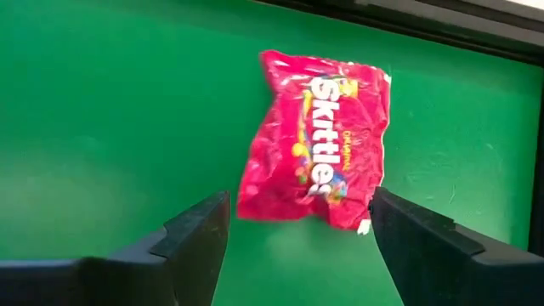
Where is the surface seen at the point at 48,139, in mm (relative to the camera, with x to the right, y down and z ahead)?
(-104, -6, 123)

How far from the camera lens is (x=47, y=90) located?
0.406ft

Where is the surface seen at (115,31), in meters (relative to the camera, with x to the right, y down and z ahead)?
(-0.077, -0.058, 0.129)

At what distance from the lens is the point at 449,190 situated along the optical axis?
0.15 metres

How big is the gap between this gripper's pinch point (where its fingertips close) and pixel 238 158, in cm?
4.3

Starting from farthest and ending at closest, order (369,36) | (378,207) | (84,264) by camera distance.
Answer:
(369,36) → (378,207) → (84,264)

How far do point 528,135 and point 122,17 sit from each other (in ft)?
0.76

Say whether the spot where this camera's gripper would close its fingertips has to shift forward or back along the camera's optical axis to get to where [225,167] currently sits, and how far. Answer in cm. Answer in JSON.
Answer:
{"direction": "forward", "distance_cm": 2.6}

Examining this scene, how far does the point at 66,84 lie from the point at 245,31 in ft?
0.29

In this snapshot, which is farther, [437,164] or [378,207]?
[437,164]

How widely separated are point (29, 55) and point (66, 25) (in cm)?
2.1

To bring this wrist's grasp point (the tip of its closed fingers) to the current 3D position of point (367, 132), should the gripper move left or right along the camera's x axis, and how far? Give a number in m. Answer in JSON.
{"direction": "right", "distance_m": 0.034}

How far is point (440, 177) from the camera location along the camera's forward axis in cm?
15.3

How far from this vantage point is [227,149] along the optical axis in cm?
13.6

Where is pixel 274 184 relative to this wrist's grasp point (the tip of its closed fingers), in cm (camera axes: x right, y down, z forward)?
(-1.2, -0.4, 1.8)

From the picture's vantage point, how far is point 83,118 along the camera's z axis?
0.413 feet

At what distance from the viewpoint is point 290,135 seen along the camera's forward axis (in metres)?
0.13

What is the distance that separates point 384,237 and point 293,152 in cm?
5.3

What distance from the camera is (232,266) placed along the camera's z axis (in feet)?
0.44

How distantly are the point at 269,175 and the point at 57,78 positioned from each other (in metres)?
0.11

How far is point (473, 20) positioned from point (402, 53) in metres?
0.04

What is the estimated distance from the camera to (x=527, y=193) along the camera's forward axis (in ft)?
0.53

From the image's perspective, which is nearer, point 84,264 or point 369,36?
point 84,264

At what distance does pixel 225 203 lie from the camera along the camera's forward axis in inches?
3.69

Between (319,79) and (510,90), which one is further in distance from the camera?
(510,90)

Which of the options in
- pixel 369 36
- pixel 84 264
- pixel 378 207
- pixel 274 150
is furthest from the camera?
pixel 369 36

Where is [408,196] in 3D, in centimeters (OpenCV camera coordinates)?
(7.2, 2.4, 15.0)
